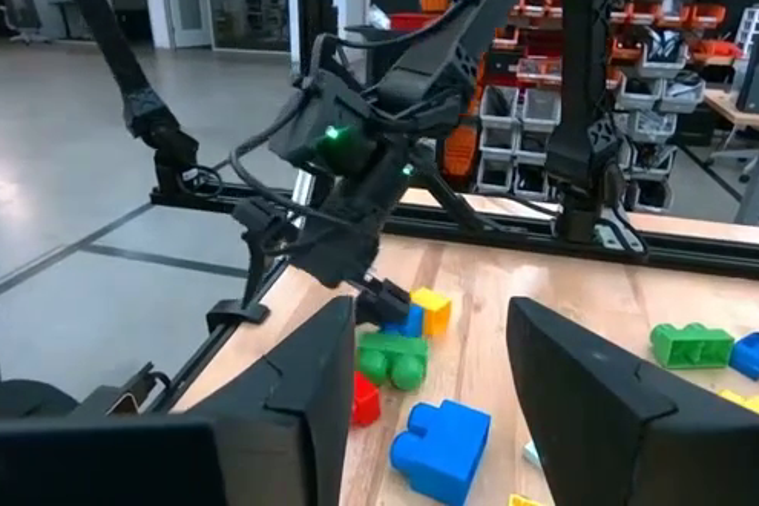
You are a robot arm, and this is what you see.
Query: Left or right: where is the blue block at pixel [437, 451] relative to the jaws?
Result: It's right for the blue block at pixel [437, 451].
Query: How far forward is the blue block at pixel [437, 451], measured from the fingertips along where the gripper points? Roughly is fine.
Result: Close to 17 centimetres.
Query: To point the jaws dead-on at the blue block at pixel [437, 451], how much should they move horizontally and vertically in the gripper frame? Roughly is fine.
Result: It's 2 centimetres right and 21 centimetres down in the gripper's frame.
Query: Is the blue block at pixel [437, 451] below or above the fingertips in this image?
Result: In the image, the blue block at pixel [437, 451] is below the fingertips.
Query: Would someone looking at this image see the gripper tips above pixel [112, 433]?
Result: Yes.
